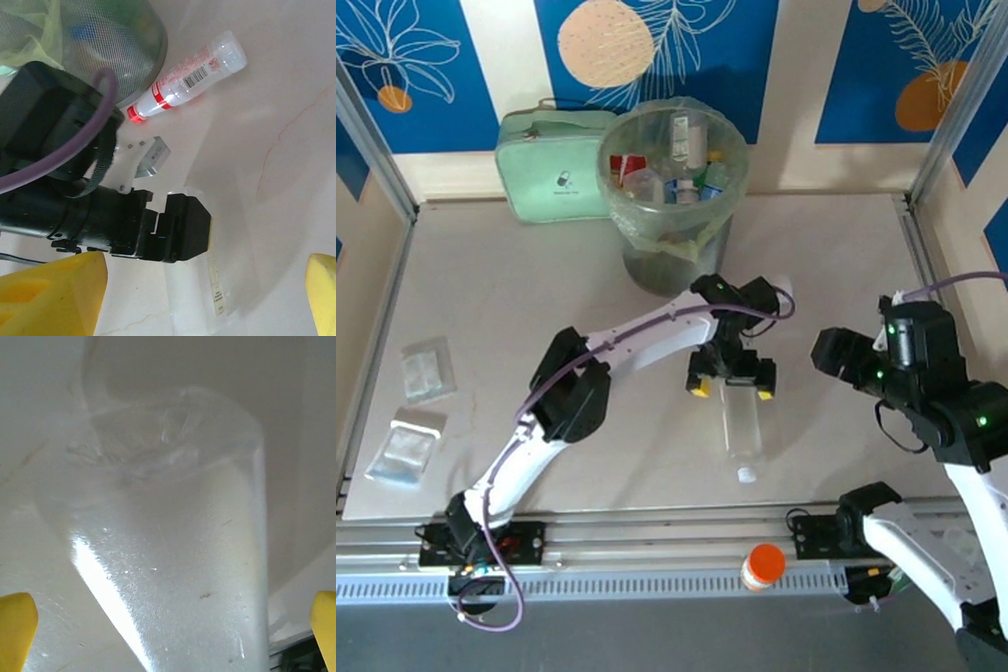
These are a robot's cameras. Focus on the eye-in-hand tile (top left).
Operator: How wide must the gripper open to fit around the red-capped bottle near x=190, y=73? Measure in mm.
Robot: Measured across, the red-capped bottle near x=190, y=73 comes to 50mm.
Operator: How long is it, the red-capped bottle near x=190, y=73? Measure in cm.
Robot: The actual length of the red-capped bottle near x=190, y=73 is close to 20.6cm.
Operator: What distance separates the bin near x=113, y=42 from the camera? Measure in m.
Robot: Measured from the camera, the bin near x=113, y=42 is 0.380m away.
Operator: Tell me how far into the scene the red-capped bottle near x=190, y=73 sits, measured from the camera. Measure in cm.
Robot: The red-capped bottle near x=190, y=73 has a depth from the camera of 38.4cm.
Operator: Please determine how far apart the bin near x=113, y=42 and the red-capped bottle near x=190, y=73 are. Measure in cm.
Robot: Measured in 3D, the distance from the bin near x=113, y=42 to the red-capped bottle near x=190, y=73 is 11.5cm.
